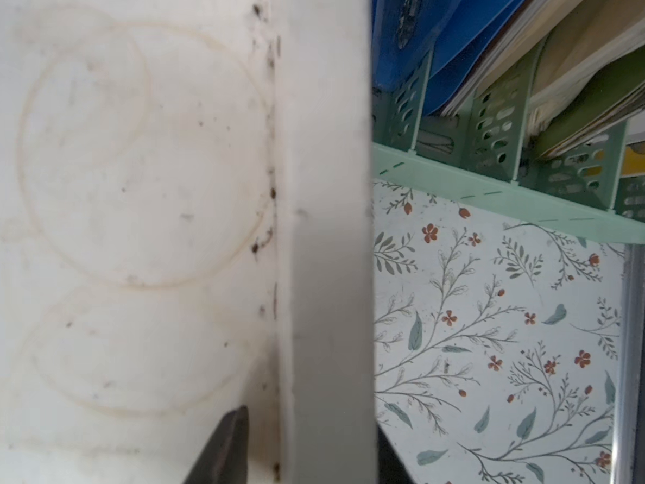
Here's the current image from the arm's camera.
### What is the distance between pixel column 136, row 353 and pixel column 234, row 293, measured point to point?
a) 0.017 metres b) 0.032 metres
b) 0.032 metres

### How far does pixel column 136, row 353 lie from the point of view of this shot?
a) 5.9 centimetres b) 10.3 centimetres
b) 10.3 centimetres

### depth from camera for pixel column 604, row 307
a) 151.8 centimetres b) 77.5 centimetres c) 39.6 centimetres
c) 39.6 centimetres

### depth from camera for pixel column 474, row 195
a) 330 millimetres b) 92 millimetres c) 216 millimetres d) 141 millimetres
a) 330 millimetres

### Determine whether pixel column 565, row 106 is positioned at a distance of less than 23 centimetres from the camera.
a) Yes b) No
b) No

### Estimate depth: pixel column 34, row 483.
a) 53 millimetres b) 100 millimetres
b) 100 millimetres

